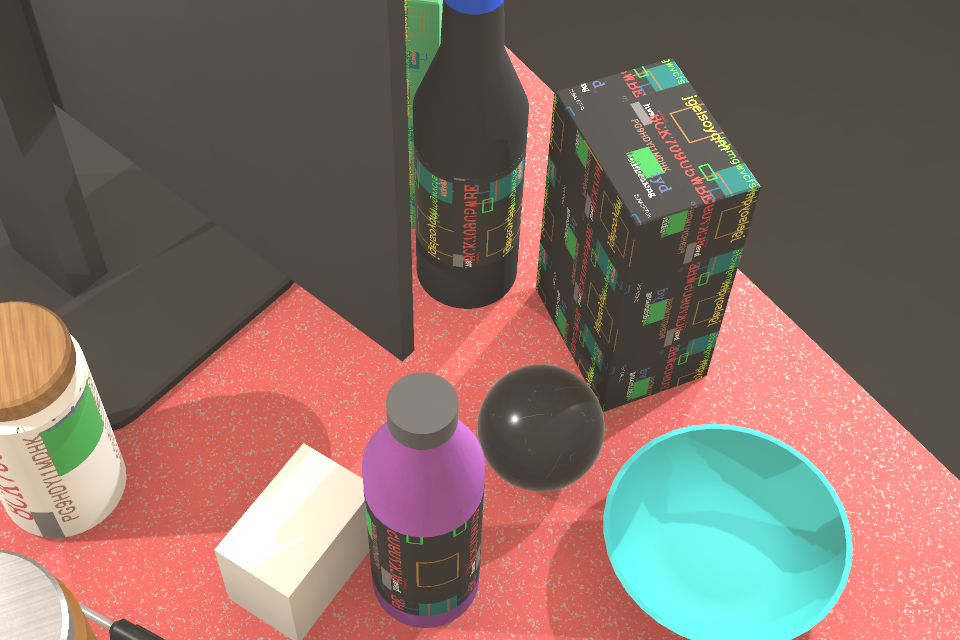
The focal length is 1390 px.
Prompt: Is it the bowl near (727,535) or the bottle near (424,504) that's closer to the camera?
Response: The bottle.

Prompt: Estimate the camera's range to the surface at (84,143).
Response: About 86.6 cm.

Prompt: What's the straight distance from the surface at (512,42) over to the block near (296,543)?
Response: About 166.7 cm.

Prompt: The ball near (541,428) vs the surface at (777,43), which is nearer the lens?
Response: The ball near (541,428).

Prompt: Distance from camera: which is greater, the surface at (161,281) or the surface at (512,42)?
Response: The surface at (512,42).

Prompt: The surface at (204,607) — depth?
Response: About 70.1 cm.

